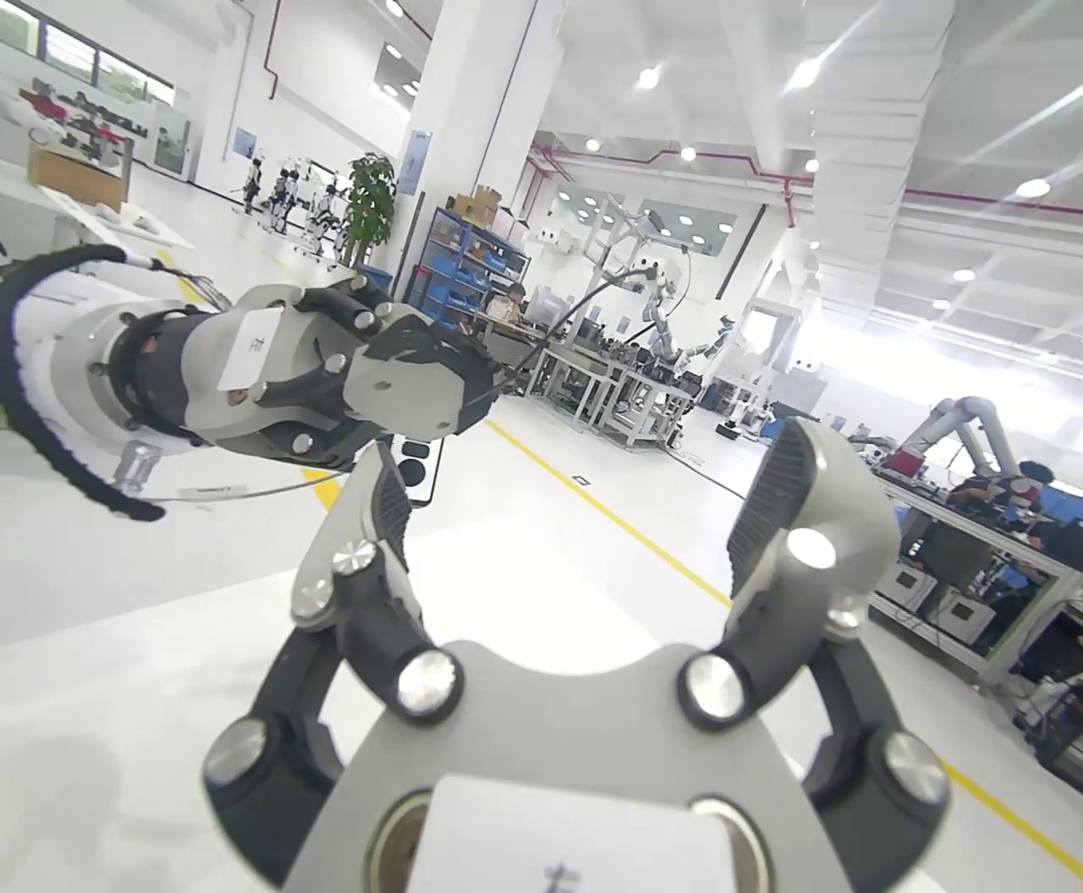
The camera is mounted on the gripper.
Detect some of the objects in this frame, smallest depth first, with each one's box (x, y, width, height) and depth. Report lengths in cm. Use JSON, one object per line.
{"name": "humanoid robot", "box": [0, 244, 949, 649], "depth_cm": 5.0}
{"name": "white electrical box", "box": [932, 590, 63, 54], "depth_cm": 238.1}
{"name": "white electrical box", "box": [877, 560, 60, 52], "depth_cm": 253.4}
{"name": "metal workbench", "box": [601, 366, 94, 80], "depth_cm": 443.6}
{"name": "metal workbench", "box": [525, 344, 93, 83], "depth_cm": 460.3}
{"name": "cardboard box", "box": [474, 185, 28, 27], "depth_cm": 475.8}
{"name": "cardboard box", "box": [452, 194, 44, 35], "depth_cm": 477.3}
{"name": "green potted plant", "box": [344, 152, 53, 115], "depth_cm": 479.8}
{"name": "blue metal shelf", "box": [406, 208, 125, 118], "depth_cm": 487.5}
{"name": "humanoid robot", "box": [305, 184, 34, 71], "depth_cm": 571.2}
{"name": "humanoid robot", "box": [243, 157, 19, 58], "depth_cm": 584.9}
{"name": "humanoid robot", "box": [269, 167, 20, 66], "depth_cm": 590.5}

